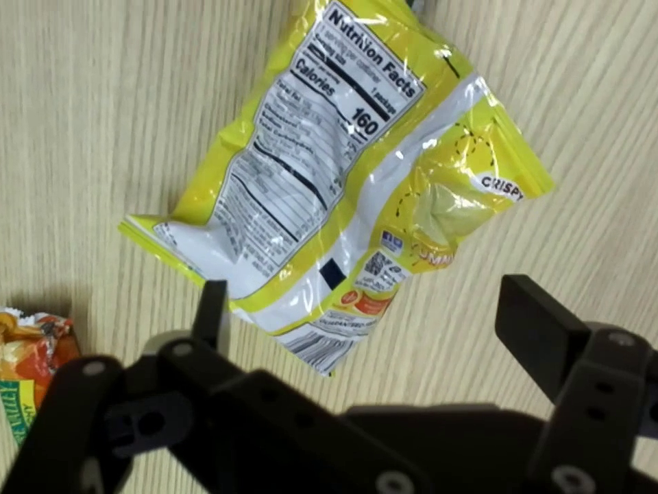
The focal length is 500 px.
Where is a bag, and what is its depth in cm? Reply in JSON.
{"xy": [317, 182], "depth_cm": 19.8}
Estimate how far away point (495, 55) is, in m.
0.215
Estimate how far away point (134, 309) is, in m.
0.269
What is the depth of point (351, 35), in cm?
17.8
